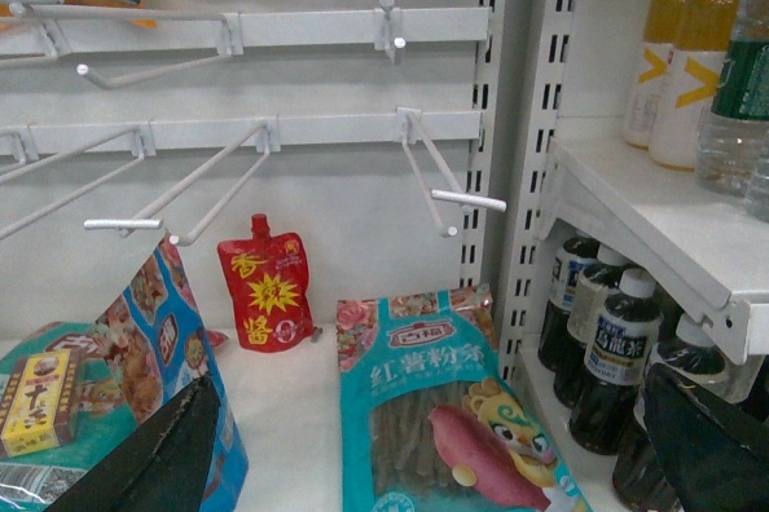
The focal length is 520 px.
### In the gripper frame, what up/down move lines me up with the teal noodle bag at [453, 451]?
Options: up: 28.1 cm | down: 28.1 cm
down: 28.1 cm

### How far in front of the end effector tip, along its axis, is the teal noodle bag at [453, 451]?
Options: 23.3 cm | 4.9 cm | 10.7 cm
23.3 cm

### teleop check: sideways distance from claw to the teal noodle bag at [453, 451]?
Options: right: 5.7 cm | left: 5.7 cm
right: 5.7 cm

